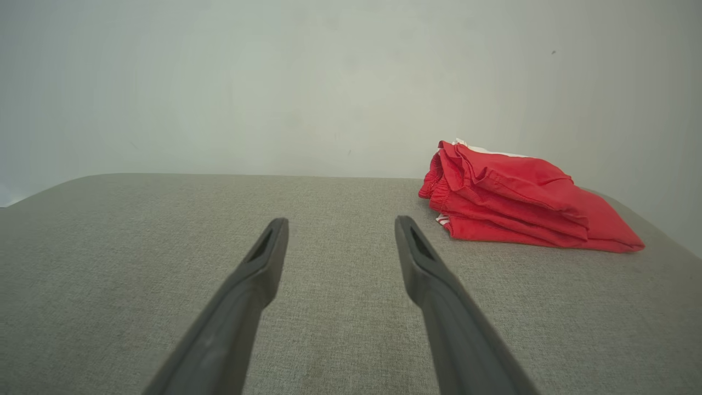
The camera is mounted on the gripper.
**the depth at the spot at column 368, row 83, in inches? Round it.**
Roughly 20 in.

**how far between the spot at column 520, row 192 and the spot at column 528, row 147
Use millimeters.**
Roughly 337 mm.

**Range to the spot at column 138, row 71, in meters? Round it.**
Roughly 0.56 m.

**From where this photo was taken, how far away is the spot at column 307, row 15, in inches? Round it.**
Roughly 19 in.

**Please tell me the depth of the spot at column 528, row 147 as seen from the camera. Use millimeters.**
Roughly 526 mm.

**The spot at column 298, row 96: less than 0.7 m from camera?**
Yes.

